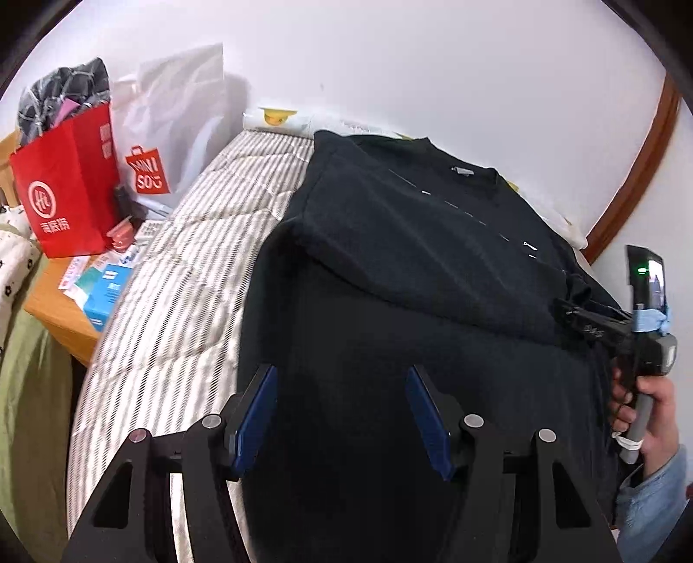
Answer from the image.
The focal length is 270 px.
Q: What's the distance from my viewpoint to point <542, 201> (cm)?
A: Around 49.3 centimeters
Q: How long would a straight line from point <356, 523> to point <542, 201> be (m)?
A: Around 0.725 meters
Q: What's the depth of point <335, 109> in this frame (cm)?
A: Around 38.8 centimeters
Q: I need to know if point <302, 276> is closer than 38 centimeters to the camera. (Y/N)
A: Y
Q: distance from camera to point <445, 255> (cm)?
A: Around 24.7 centimeters
